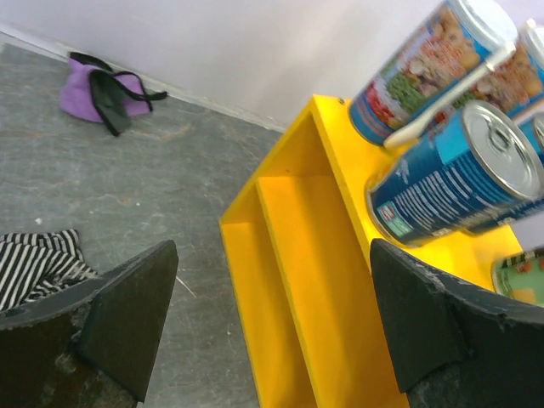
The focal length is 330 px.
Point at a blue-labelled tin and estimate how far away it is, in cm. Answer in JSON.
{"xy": [467, 172], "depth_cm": 22.8}
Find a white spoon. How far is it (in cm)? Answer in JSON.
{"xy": [409, 132], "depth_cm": 32.6}
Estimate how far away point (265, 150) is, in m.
0.754
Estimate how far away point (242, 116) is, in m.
0.758
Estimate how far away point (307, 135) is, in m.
0.399
